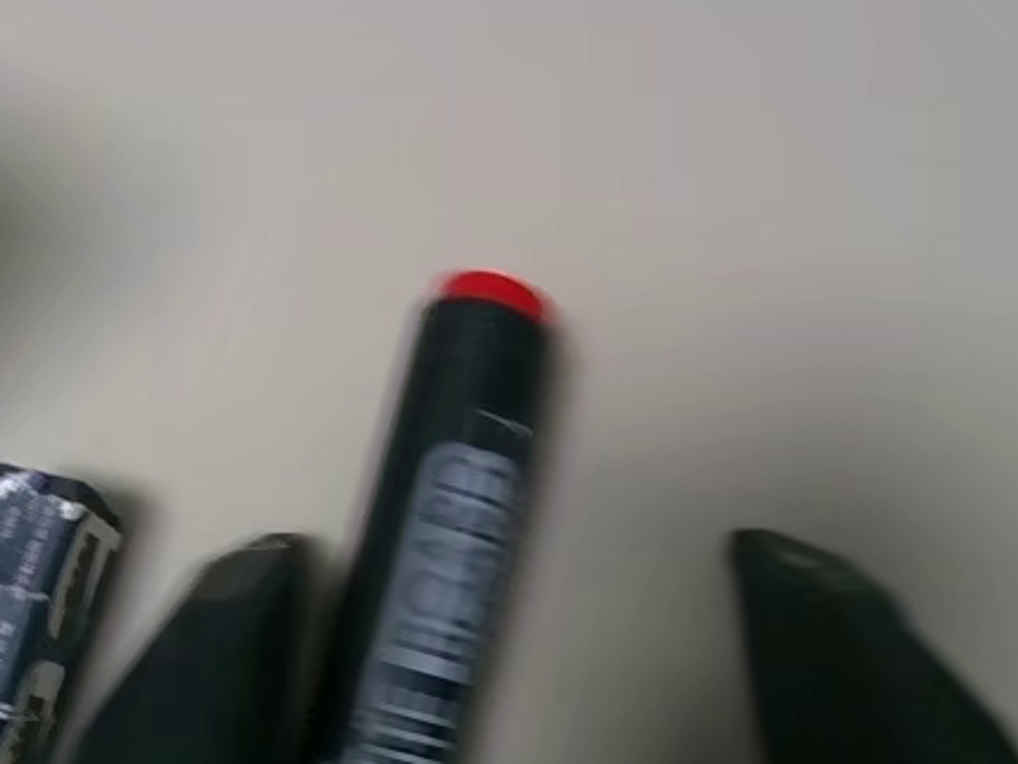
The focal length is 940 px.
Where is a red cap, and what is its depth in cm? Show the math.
Location: (500, 289)
Opposite edges: (448, 279), (545, 305)
Size in pixels = sqrt((545 - 448)^2 + (305 - 279)^2) = 100 px
Real size ≈ 1.3 cm
Distance = focal length * real size / size in pixels = 940 * 1.3 / 100 = 12.2 cm
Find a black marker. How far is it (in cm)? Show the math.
Location: (412, 634)
Opposite edges: (347, 576), (492, 614)
Size in pixels = sqrt((492 - 347)^2 + (614 - 576)^2) = 150 px
Real size ≈ 1.7 cm
Distance = focal length * real size / size in pixels = 940 * 1.7 / 150 = 10.7 cm
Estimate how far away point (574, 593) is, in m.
0.116
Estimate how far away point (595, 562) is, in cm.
11.7
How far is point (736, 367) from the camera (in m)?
0.123
